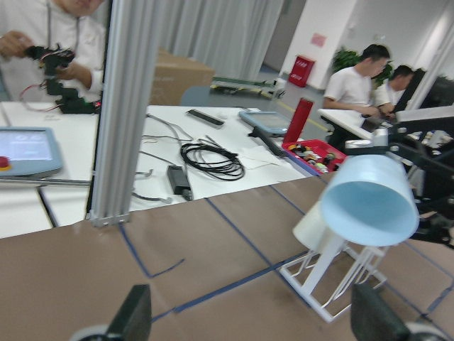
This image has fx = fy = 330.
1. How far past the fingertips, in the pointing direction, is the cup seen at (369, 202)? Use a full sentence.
The forward distance from the fingertips along the gripper's axis to the cup seen at (369, 202) is 0.219m.
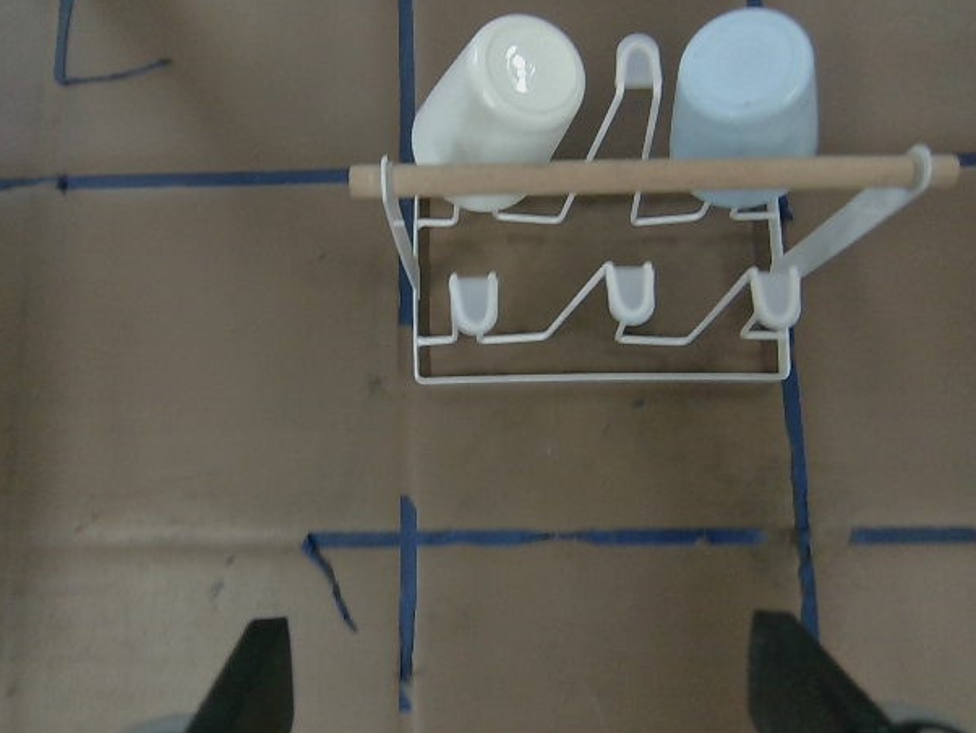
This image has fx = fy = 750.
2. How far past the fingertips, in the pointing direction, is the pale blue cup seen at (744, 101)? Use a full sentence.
The forward distance from the fingertips along the gripper's axis to the pale blue cup seen at (744, 101) is 0.205m.
